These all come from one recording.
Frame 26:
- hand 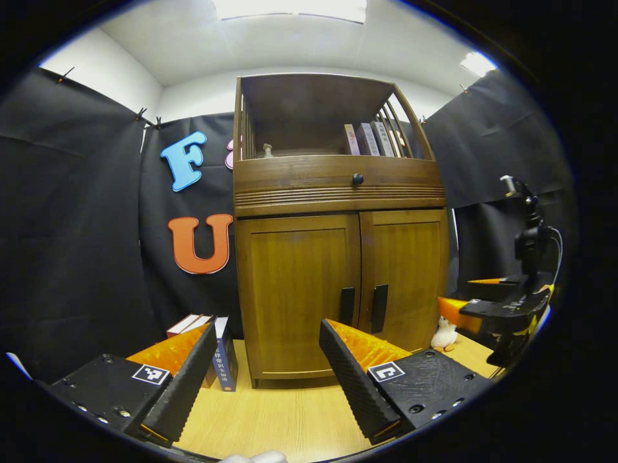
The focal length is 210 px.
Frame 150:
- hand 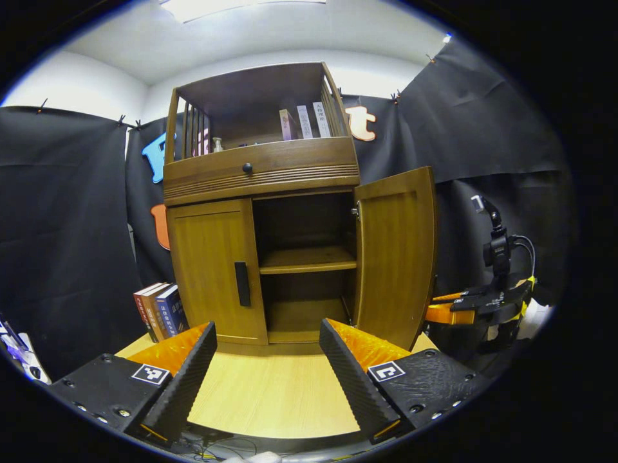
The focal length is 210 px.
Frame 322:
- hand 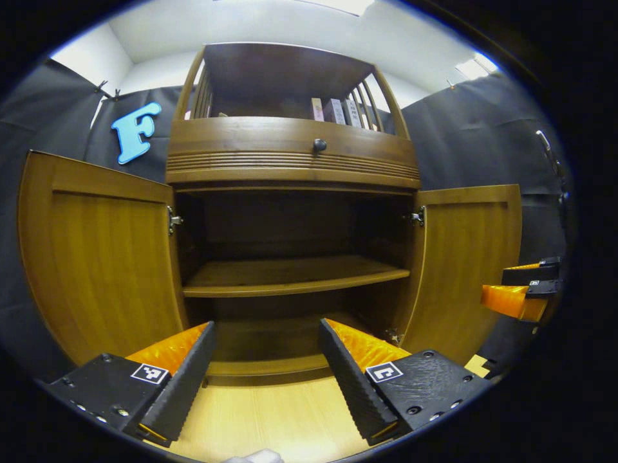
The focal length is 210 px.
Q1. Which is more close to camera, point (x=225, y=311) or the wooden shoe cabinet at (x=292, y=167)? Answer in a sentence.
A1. Looking at point (x=225, y=311) and the wooden shoe cabinet at (x=292, y=167), what sits nearer the lens is the wooden shoe cabinet at (x=292, y=167).

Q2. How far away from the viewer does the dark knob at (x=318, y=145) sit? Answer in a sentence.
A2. In camera coordinates, the dark knob at (x=318, y=145) has a depth of 33.7 centimeters.

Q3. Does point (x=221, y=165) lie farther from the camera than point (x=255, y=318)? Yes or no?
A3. no

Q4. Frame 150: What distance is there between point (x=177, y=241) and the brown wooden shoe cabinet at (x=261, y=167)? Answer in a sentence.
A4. The Euclidean distance from point (x=177, y=241) to the brown wooden shoe cabinet at (x=261, y=167) measures 32.6 centimeters.

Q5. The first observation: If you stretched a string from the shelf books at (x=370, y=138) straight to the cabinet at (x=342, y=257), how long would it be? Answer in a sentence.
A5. The cabinet at (x=342, y=257) lies at a distance from the shelf books at (x=370, y=138) of about 51.5 centimeters.

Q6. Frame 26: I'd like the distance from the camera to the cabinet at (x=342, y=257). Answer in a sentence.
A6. The z-distance from the camera to the cabinet at (x=342, y=257) is 43.4 centimeters.

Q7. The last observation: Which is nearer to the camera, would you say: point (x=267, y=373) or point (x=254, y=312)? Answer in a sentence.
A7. Between point (x=267, y=373) and point (x=254, y=312), the one that comes first in depth is point (x=267, y=373).

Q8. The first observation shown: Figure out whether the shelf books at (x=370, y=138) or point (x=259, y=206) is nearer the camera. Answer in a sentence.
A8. Comparing point (x=259, y=206) and the shelf books at (x=370, y=138), the smaller distance from the camera belongs to point (x=259, y=206).

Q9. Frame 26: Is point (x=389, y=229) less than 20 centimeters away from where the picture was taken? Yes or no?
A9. no

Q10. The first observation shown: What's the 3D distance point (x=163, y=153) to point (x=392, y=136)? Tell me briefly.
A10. Point (x=163, y=153) and point (x=392, y=136) sit about 105.5 centimeters from each other.

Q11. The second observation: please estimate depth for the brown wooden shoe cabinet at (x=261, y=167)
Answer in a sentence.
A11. Seen from the camera, the brown wooden shoe cabinet at (x=261, y=167) lies at a depth of 47.9 centimeters.

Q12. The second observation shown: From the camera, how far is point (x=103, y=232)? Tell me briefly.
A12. The camera depth at point (x=103, y=232) is 63.3 centimeters.

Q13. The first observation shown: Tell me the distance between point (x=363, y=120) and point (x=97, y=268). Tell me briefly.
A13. The distance separating point (x=363, y=120) and point (x=97, y=268) is roughly 127.5 centimeters.

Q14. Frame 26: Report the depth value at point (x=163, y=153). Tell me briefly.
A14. The photo places point (x=163, y=153) at a depth of 78.0 centimeters.

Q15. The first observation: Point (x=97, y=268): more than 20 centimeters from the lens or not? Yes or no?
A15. yes

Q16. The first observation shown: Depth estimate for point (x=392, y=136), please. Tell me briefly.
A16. Point (x=392, y=136) has a depth from the camera of 67.6 centimeters.

